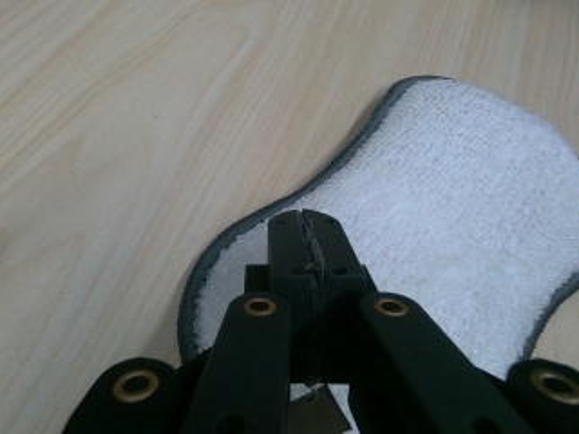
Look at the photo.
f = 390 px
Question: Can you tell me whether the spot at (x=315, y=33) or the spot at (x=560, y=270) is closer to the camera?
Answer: spot at (x=560, y=270)

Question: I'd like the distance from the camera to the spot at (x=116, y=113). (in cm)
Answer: 14.3

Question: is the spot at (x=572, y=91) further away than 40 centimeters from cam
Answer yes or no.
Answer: No

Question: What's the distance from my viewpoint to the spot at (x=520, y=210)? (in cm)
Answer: 15.2

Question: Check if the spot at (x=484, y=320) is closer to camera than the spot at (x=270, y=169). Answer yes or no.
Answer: Yes

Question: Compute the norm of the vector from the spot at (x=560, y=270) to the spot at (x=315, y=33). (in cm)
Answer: 14.0

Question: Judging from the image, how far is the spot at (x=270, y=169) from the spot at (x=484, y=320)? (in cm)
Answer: 8.5

